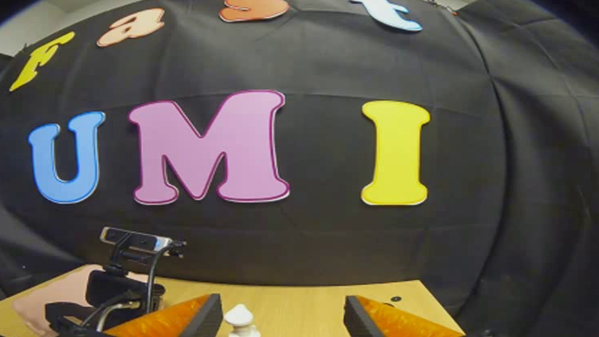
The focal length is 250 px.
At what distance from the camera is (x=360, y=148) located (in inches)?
20.75

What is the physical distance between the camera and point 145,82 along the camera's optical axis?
1.598ft

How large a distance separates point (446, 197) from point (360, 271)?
0.320 metres

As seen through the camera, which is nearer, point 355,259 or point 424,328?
point 424,328

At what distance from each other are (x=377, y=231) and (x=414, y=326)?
0.497 m

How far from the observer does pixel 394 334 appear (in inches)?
3.03

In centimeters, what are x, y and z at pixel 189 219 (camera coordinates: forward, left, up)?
(53.2, 26.4, -12.9)

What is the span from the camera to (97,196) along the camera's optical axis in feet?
1.671

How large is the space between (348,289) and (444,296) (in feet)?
1.237

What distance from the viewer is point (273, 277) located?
0.562 m

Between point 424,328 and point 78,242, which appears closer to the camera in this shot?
point 424,328

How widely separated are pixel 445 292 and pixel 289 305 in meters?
0.530

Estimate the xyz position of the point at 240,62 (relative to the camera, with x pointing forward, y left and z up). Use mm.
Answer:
(496, 124, 286)

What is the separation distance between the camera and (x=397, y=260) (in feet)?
1.855

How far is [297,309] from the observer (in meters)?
0.474

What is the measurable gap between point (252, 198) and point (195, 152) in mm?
175

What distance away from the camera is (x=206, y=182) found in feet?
1.707

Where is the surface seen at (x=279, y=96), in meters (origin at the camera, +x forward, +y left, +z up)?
(0.507, 0.039, 0.180)

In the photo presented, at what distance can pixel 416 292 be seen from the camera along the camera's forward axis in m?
0.514

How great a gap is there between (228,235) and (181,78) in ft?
1.480
